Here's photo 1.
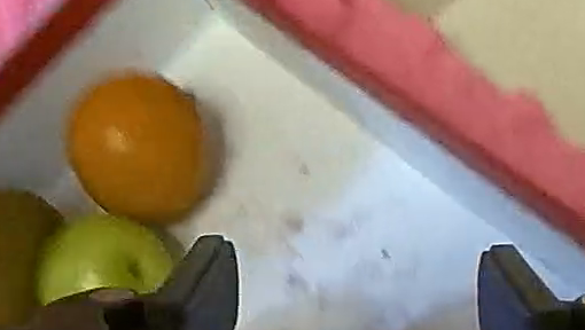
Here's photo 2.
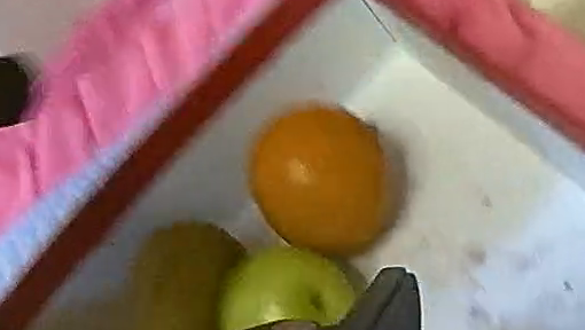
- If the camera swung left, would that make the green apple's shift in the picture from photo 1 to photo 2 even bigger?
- yes
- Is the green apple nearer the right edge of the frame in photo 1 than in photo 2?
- no
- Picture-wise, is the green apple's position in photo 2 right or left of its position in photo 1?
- right
